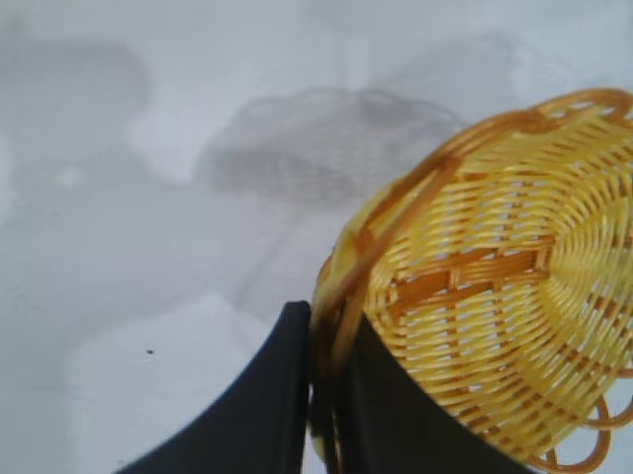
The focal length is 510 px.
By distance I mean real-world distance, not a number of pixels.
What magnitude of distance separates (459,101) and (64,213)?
0.213 m

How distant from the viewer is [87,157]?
0.241 metres

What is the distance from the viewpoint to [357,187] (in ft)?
0.922

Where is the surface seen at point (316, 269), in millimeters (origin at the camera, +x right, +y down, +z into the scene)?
(-3, 25, 282)

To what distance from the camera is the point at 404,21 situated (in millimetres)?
272

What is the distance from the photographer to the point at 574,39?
0.299 meters

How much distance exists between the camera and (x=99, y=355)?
10.14 inches

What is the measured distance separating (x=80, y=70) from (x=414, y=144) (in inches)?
6.75

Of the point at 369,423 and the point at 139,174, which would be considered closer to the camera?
the point at 369,423

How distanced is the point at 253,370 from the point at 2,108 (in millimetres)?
205

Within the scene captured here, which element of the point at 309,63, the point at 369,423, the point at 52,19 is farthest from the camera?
the point at 309,63

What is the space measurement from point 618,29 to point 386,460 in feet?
1.075

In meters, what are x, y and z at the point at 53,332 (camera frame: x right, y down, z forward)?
(-0.131, 0.053, 0.250)

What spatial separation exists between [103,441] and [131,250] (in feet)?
0.333

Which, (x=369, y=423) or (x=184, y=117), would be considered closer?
(x=369, y=423)

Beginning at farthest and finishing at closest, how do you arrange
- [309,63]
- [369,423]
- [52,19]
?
[309,63] → [52,19] → [369,423]

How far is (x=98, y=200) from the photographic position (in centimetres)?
24.5

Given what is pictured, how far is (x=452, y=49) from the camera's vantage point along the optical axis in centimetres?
28.2

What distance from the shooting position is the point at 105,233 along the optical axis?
0.249 meters

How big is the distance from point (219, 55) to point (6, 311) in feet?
0.518

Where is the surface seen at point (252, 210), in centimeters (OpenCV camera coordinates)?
(-3.7, -0.7, 26.7)

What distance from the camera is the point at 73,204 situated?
0.796 ft

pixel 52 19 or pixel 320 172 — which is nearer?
pixel 52 19
